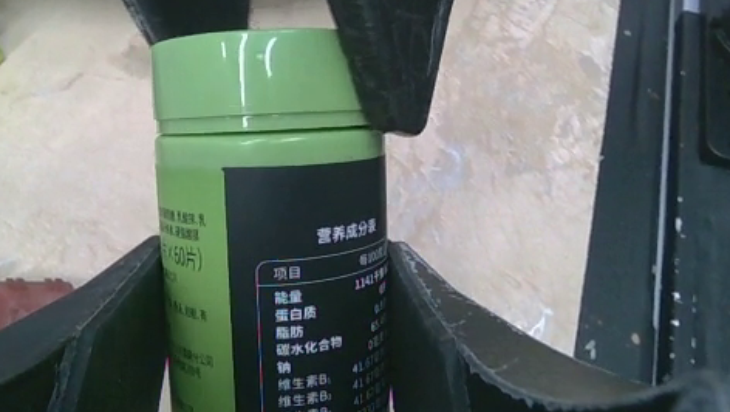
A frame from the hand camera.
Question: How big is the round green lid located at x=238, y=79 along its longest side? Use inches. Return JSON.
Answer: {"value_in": 1.5}

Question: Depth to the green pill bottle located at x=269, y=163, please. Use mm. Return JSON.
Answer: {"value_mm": 107}

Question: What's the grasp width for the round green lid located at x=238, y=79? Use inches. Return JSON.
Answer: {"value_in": 0.7}

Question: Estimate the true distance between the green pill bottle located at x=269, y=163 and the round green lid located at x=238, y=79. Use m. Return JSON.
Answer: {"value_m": 0.016}

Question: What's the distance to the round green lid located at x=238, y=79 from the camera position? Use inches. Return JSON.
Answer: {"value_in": 4.2}

